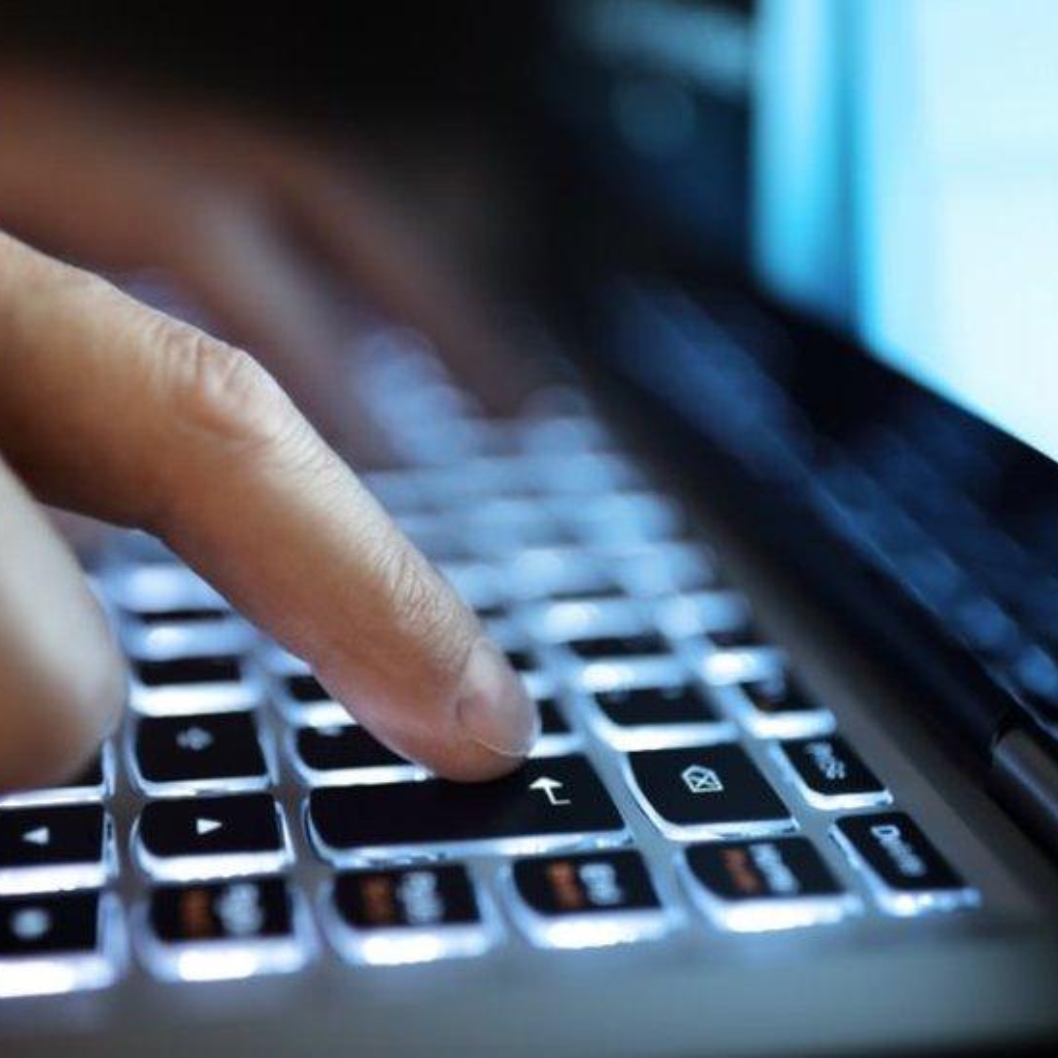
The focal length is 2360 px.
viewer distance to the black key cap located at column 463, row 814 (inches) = 8.5
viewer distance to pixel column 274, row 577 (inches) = 8.4
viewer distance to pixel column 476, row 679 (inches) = 8.6
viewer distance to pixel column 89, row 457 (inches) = 8.3
